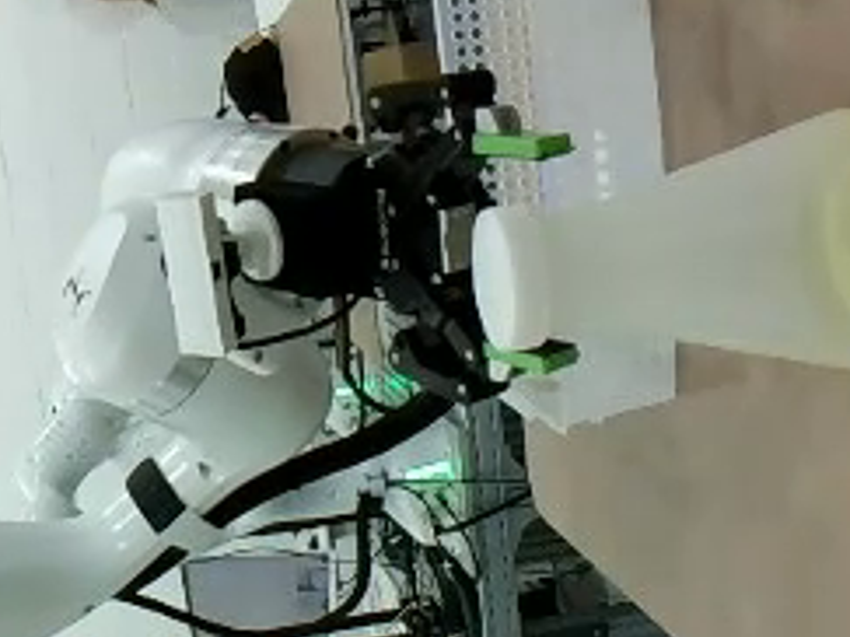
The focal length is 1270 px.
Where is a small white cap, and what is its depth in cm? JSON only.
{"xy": [508, 236], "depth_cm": 49.9}
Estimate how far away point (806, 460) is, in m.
0.571
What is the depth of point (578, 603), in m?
2.177
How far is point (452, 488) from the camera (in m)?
1.979
